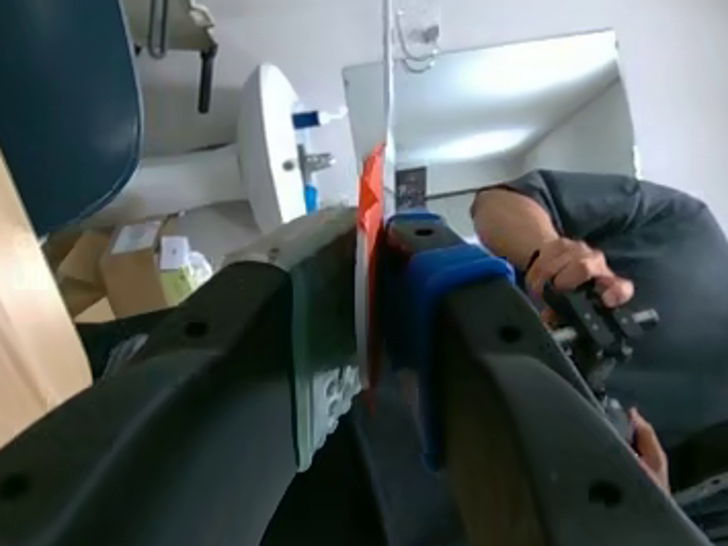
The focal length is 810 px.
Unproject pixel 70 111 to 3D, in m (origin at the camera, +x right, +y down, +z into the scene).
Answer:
(-0.202, -0.112, 0.574)

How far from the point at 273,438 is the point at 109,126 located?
1.770 feet

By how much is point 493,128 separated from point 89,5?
8.366 feet

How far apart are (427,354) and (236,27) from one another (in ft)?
9.24

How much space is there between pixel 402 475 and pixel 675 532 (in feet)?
3.29

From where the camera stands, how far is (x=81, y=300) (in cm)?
228.2

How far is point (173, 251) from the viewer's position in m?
2.28

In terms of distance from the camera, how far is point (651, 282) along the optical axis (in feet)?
3.60

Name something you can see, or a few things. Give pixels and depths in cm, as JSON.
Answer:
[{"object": "person", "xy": [688, 286], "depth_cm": 110.2}]

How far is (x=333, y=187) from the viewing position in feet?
9.02

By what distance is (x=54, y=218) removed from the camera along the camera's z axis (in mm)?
591

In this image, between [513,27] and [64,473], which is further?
[513,27]

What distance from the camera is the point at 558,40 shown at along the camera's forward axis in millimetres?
2659

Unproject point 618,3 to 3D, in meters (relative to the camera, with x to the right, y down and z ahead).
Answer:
(0.871, -0.927, 2.631)

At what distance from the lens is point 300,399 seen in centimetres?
10.7

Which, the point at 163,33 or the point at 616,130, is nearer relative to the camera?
the point at 163,33

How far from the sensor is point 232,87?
277.2 centimetres
